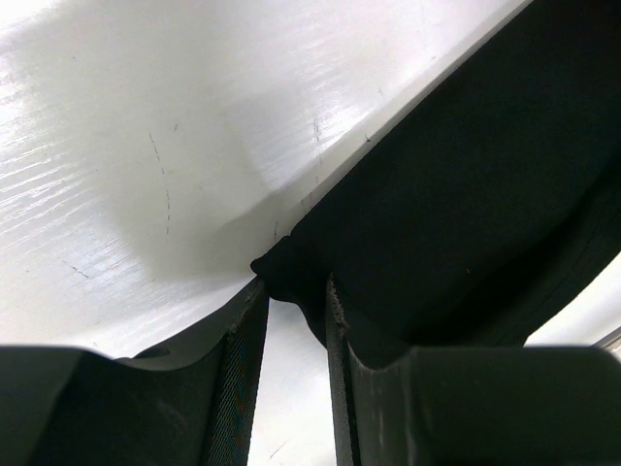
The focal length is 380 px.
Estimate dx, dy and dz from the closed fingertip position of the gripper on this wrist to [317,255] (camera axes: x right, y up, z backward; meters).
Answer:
(0.009, 0.009, -0.004)

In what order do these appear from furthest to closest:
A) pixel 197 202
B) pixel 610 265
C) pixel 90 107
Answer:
pixel 610 265 > pixel 197 202 > pixel 90 107

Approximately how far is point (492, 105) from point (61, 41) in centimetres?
14.6

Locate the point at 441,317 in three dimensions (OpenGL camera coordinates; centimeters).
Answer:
(6.6, -4.1, -19.3)

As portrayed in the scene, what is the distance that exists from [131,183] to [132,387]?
0.294 feet

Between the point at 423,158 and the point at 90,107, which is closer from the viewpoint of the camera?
the point at 90,107

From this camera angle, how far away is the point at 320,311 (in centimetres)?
16.4

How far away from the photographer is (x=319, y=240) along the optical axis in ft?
0.497

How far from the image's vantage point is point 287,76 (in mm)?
122

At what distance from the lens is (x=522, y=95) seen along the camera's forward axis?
153 millimetres

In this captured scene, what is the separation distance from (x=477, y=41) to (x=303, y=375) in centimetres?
17.0

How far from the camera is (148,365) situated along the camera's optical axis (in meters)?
0.062

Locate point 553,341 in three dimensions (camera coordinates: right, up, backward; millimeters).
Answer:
(197, -85, -306)

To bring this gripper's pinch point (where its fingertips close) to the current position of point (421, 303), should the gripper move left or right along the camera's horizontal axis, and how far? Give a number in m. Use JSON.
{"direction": "right", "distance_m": 0.060}

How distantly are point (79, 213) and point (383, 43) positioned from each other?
0.372 ft

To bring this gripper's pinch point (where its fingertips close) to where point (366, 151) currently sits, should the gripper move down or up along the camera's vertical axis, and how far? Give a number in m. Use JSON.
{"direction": "up", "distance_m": 0.049}

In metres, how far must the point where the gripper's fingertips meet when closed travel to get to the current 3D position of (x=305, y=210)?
0.027

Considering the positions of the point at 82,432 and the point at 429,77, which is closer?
the point at 82,432

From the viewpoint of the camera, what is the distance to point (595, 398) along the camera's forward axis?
0.031m

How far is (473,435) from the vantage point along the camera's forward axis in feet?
0.096

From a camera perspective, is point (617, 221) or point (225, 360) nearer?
point (225, 360)

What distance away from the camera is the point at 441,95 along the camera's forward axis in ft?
0.468

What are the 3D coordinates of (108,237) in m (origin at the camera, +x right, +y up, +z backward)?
(-0.067, 0.000, -0.125)

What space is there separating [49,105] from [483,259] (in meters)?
0.183

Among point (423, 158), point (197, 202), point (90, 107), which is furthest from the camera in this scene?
point (423, 158)

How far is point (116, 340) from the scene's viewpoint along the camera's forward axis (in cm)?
14.5

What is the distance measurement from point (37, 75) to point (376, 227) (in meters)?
0.121
